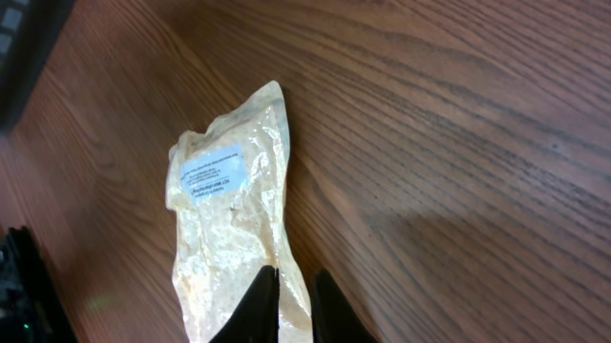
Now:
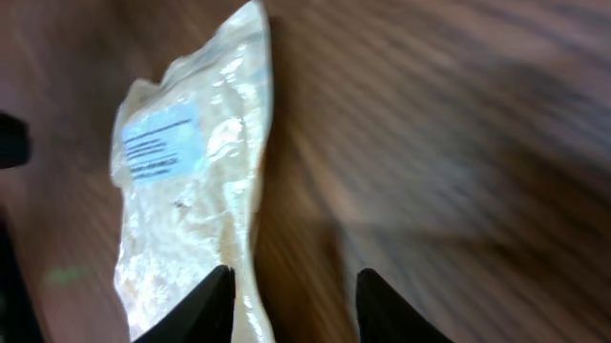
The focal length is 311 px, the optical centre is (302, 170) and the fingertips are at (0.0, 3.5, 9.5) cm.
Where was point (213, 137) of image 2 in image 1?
[254, 163]
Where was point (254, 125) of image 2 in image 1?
[279, 154]
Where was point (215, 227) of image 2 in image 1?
[256, 221]
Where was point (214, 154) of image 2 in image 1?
[254, 174]
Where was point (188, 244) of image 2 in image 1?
[238, 235]
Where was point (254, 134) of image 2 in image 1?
[279, 159]
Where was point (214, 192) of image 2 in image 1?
[255, 199]
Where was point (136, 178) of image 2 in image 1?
[197, 196]
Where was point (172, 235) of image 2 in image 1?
[227, 231]
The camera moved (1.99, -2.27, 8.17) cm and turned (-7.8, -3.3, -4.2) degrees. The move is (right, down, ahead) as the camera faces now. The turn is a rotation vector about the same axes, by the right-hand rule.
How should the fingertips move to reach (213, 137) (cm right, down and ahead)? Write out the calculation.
Same point in image 1: (254, 163)
Lens distortion: small
Corrected for the turn = (254, 163) rotated by (7.8, 3.3, 4.2) degrees = (274, 118)
Disparity in x = 274 - 213 = 61 px
Pixels from centre = 274 - 302 = -28 px
Depth = (focal length * move right - pixels from centre * move ahead) / disparity = (311 * 1.99 - (-28) * 8.17) / 61 = (618.89 - (-228.76)) / 61 = 847.65 / 61 = 13.9 cm
Right of the camera = (x - centre x) * depth / focal length = (213 - 302) * 13.9 / 311 = -4.0 cm
Down from the camera = (y - centre y) * depth / focal length = (137 - 170) * 13.9 / 311 = -1.5 cm
Offset = (right, down, depth) - fingertips = (-4.0, -1.5, 13.9) - (0.0, 3.5, 9.5) = (-4.0, -5.0, 4.4) cm
If I closed now, would that point be between the fingertips? no
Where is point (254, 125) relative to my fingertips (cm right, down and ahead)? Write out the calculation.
Same point in image 1: (279, 154)
Lens distortion: small
Corrected for the turn = (279, 154) rotated by (7.8, 3.3, 4.2) degrees = (300, 110)
Disparity in x = 300 - 254 = 46 px
Pixels from centre = 300 - 302 = -2 px
Depth = (focal length * move right - pixels from centre * move ahead) / disparity = (311 * 1.99 - (-2) * 8.17) / 46 = (618.89 - (-16.34)) / 46 = 635.23 / 46 = 13.8 cm
Right of the camera = (x - centre x) * depth / focal length = (254 - 302) * 13.8 / 311 = -2.1 cm
Down from the camera = (y - centre y) * depth / focal length = (125 - 170) * 13.8 / 311 = -2.0 cm
Offset = (right, down, depth) - fingertips = (-2.1, -2.0, 13.8) - (0.0, 3.5, 9.5) = (-2.1, -5.5, 4.3) cm
If I closed now, would that point be between the fingertips? no
